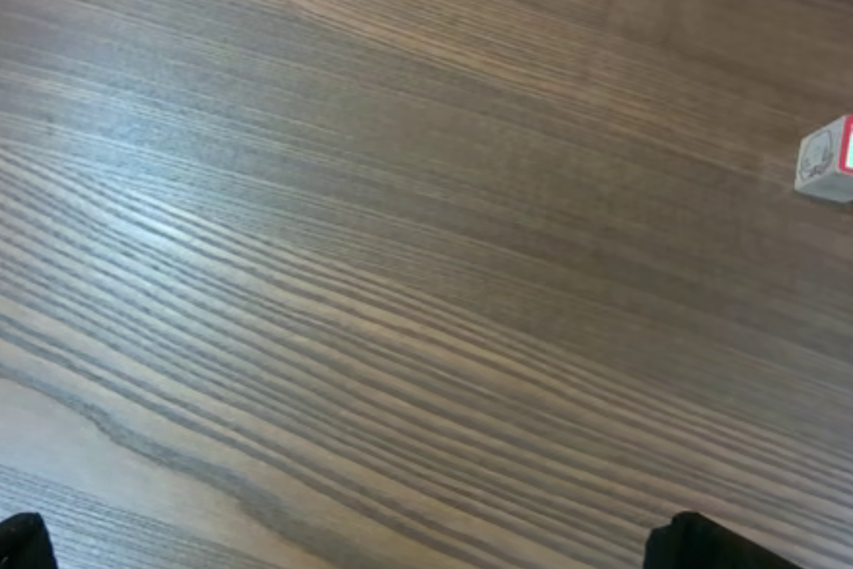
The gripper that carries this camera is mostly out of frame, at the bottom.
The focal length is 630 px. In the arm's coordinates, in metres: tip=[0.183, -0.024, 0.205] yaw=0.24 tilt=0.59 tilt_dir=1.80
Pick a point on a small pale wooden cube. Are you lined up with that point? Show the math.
Small pale wooden cube: pixel (850, 167)
Where the gripper would land: (355, 452)
Error right in the picture: about 0.236 m
Error up in the picture: about 0.139 m
Picture right, in the arm's axes = (cos(yaw), sin(yaw)) = (cos(0.24), sin(0.24)) = (0.971, 0.238)
Picture up, in the arm's axes = (-sin(yaw), cos(yaw)) = (-0.238, 0.971)
Move = error right * picture right + error up * picture up = 0.236 * (0.971, 0.238) + 0.139 * (-0.238, 0.971) = (0.196, 0.191) m
Goal = tip + move = (0.183, -0.024) + (0.196, 0.191) = (0.379, 0.167) m
Distance to move = sqrt(0.196^2 + 0.191^2) = 0.274 m
Lined up (within 0.02 m)? 0.274 >= 0.02, so no
